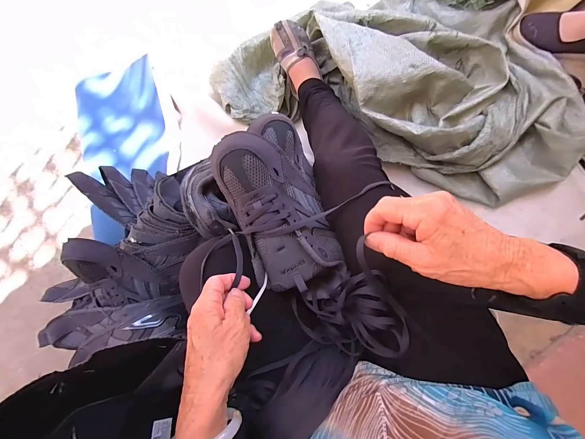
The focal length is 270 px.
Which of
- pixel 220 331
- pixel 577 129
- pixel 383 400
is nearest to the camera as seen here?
pixel 220 331

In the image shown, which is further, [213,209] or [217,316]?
[213,209]

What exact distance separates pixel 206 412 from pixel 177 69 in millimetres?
828

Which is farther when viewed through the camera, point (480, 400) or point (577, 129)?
point (577, 129)

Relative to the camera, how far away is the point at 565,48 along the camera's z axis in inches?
25.18

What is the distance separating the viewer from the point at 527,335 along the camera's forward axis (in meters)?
0.65

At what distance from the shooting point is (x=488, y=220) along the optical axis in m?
0.65

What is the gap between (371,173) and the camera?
35.9cm

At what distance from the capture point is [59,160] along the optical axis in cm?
84.6

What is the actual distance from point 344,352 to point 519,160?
0.65m

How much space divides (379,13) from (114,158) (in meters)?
0.81

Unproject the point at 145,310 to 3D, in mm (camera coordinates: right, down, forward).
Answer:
(-238, 147, 434)

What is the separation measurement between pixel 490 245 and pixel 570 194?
0.67 meters

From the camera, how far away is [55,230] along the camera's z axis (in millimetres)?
841

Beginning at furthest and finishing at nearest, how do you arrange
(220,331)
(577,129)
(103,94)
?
(103,94), (577,129), (220,331)

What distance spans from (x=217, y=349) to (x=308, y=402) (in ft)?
0.55

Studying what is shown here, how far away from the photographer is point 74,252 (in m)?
0.40

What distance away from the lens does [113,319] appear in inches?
17.00

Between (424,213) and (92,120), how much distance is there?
96.7 centimetres

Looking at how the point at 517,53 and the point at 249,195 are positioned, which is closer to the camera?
the point at 249,195

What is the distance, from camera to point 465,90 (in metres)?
0.60

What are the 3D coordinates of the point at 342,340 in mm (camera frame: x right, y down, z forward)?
(70, 168, 372)

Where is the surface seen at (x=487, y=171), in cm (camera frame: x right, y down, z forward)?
(45.4, -11.1, 62.5)
